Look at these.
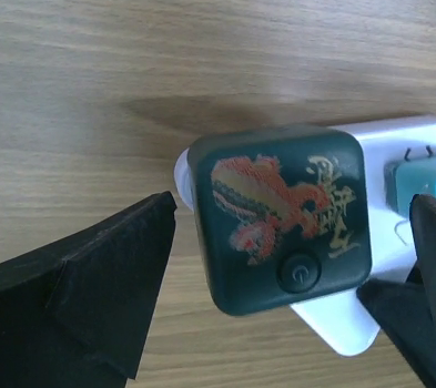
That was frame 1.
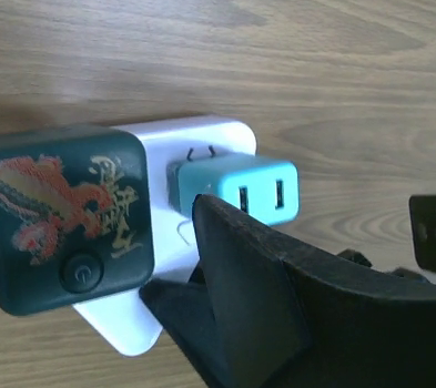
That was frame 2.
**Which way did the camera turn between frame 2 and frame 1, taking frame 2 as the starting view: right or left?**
left

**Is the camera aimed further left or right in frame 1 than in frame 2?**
left

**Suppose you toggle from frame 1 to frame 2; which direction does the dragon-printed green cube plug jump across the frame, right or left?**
left

